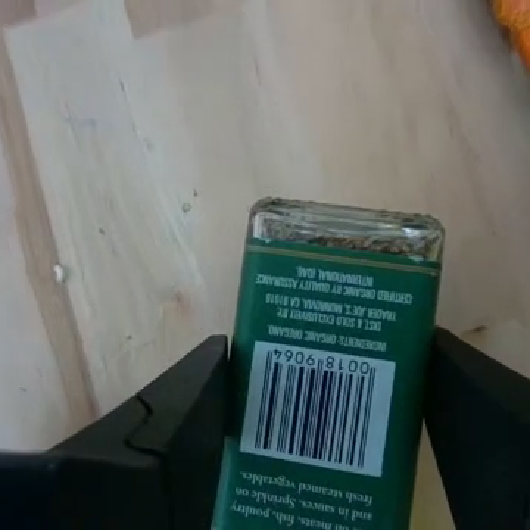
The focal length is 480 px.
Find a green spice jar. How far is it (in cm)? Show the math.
Position in the image: (339, 281)
Edge pixels: (231, 362), (423, 383)
Apparent size = sqrt((423 - 231)^2 + (383 - 362)^2) = 193 px
Actual size: about 3.8 cm
Distance = focal length * actual size / apparent size = 480 * 3.8 / 193 = 9.5 cm
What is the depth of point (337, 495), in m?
0.091
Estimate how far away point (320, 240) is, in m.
0.094
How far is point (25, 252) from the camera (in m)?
0.156
